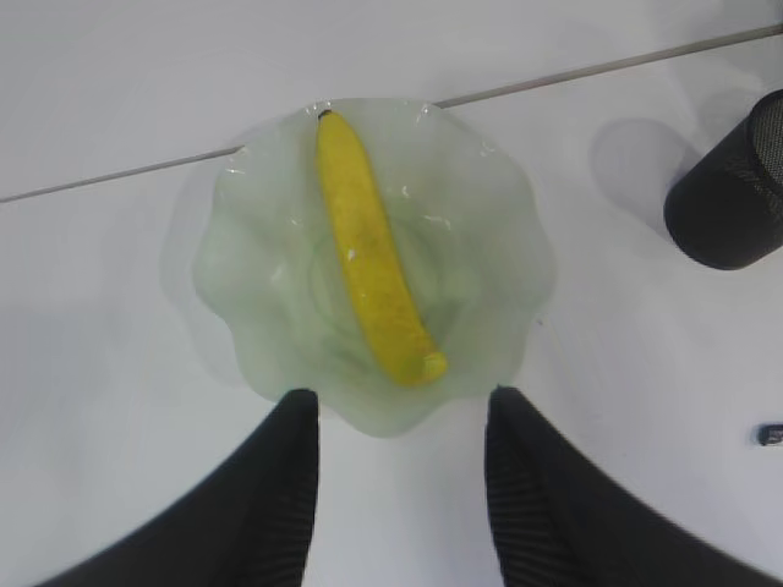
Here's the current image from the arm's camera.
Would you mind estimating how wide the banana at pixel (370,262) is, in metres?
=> 0.037
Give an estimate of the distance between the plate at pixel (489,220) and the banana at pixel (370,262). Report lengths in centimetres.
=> 9.0
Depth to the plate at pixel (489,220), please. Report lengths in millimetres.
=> 410
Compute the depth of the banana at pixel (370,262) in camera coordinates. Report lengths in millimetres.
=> 382
